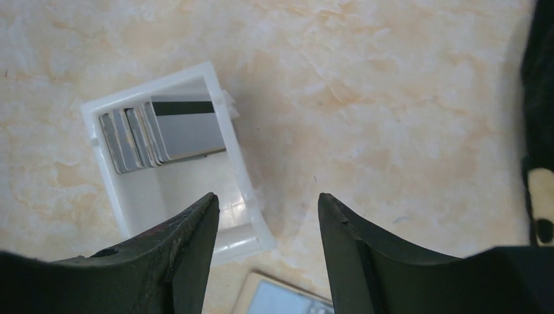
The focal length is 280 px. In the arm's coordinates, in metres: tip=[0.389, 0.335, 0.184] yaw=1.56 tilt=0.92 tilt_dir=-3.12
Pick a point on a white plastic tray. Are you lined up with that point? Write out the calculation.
White plastic tray: pixel (151, 193)
Spot straight below the gripper: (276, 184)
Error right in the picture ≈ -0.133 m
Error up in the picture ≈ -0.010 m
Picture right, in the arm's axes = (cos(yaw), sin(yaw)) = (cos(1.56), sin(1.56)) = (0.011, 1.000)
Picture up, in the arm's axes = (-sin(yaw), cos(yaw)) = (-1.000, 0.011)
Move = error right × picture right + error up × picture up = -0.133 × (0.011, 1.000) + (-0.010) × (-1.000, 0.011) = (0.009, -0.133) m
Target = tip + move = (0.389, 0.335) + (0.009, -0.133) = (0.398, 0.202) m
Length of the move = √(0.009² + (-0.133)²) = 0.133 m
Lined up (within 0.02 m)? 0.133 ≥ 0.02, so no
